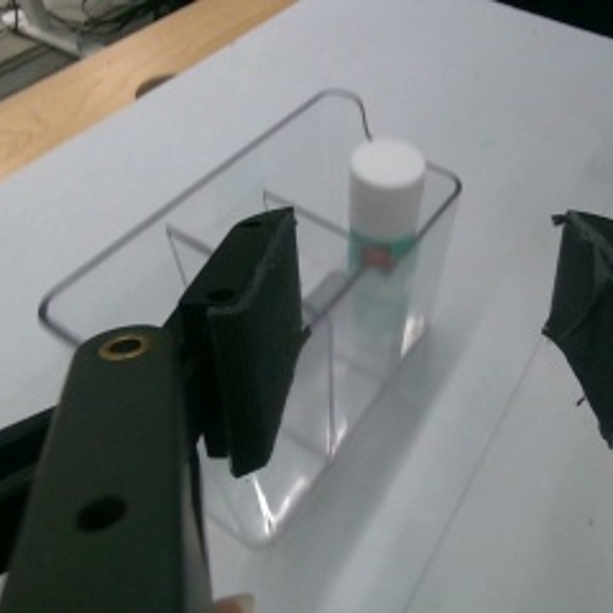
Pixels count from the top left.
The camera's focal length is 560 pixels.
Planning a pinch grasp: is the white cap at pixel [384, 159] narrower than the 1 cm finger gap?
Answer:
no
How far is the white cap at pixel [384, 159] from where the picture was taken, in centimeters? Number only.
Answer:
18.9
